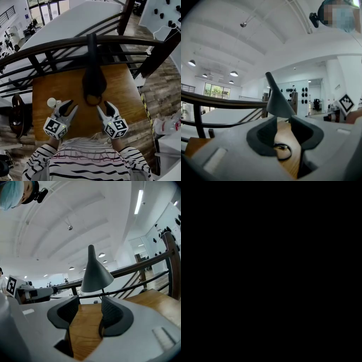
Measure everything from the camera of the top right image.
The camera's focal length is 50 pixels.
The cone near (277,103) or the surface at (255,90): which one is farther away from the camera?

the surface at (255,90)

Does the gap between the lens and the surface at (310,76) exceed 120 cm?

yes

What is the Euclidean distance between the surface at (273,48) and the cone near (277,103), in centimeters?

around 346.6 cm

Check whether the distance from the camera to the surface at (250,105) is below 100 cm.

yes

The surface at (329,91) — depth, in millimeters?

around 1897 mm

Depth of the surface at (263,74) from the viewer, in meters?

around 2.812 m

